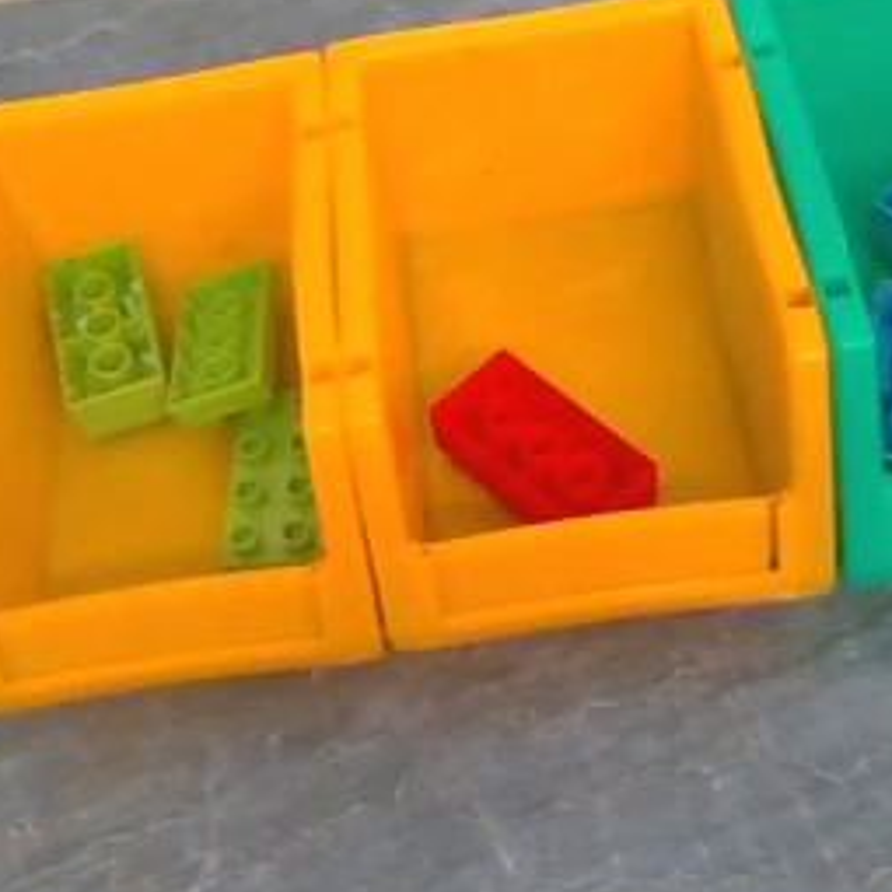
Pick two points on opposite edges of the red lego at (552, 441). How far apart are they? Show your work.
Physical size ≈ 3.8 cm
Edge pixels: (504, 506), (580, 406)
Apparent size = sqrt((580 - 504)^2 + (506 - 406)^2) = 126 px
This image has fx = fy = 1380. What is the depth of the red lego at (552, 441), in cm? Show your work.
Depth = focal length * physical size / apparent size = 1380 * 3.8 / 126 = 41.6 cm
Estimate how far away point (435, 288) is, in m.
0.459
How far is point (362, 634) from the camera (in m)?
0.368
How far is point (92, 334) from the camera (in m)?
0.449
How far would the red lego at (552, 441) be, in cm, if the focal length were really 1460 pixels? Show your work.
Depth = focal length * physical size / apparent size = 1460 * 3.8 / 126 = 44.0 cm
